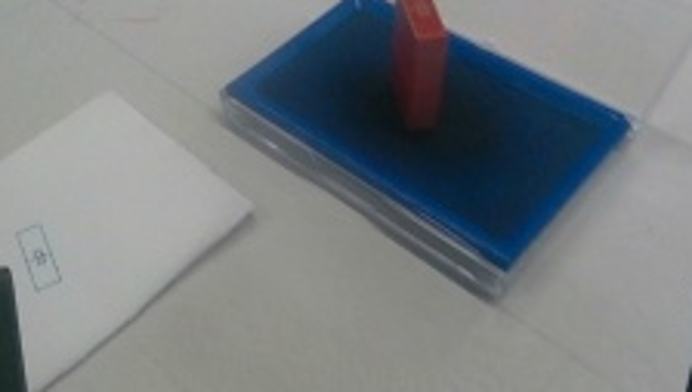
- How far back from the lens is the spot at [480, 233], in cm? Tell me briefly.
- From where the picture was taken, the spot at [480, 233] is about 22.7 cm away.
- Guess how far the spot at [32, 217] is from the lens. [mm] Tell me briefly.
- Measured from the camera, the spot at [32, 217] is 252 mm away.
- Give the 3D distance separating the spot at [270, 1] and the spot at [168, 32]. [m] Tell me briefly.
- The Euclidean distance from the spot at [270, 1] to the spot at [168, 32] measures 0.052 m.
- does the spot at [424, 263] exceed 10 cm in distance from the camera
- Yes
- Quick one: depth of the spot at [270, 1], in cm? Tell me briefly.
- From the viewpoint of this photo, the spot at [270, 1] is 33.4 cm away.
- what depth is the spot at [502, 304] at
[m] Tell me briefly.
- The spot at [502, 304] has a depth from the camera of 0.228 m.
